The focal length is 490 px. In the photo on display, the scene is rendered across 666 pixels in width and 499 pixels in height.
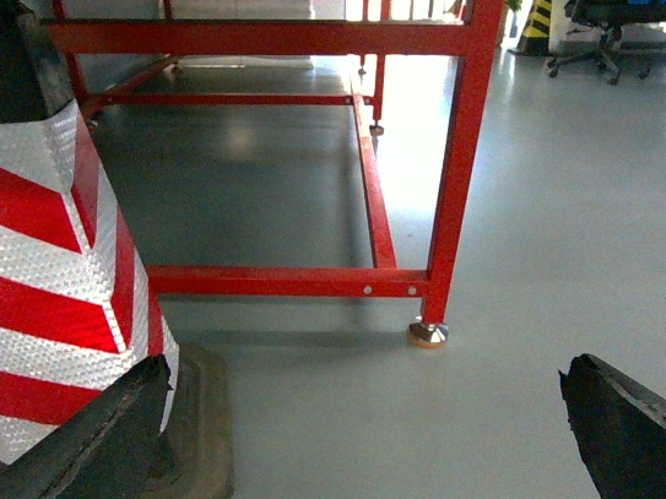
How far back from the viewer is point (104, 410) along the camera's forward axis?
0.078 meters

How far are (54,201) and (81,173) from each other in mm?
57

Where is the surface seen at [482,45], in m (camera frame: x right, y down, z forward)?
(0.203, -0.277, 0.678)

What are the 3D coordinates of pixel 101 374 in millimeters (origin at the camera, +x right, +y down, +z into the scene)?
(-272, 147, 564)

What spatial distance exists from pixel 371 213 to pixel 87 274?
0.699m

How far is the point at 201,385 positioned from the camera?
2.673 feet

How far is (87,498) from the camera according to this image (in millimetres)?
69

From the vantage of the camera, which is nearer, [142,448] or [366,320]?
[142,448]

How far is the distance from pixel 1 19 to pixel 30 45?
28 mm

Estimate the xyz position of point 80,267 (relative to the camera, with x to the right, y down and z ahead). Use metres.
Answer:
(-0.270, 0.020, 0.515)

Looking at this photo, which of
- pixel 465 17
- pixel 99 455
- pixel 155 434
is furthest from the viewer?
pixel 465 17

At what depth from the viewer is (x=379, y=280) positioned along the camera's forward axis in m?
0.900

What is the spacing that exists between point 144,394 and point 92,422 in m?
0.011

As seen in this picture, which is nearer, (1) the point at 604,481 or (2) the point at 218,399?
(1) the point at 604,481

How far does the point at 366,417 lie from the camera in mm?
783

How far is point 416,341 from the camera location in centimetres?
94.7

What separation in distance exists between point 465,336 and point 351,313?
23.4cm

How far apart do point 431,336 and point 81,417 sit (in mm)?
904

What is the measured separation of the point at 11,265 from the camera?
0.498 meters

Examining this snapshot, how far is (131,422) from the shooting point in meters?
0.080

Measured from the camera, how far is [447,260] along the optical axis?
0.869 meters

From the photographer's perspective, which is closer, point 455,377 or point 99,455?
point 99,455

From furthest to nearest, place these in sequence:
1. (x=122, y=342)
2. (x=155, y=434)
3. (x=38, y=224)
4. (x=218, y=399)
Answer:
(x=218, y=399), (x=122, y=342), (x=38, y=224), (x=155, y=434)
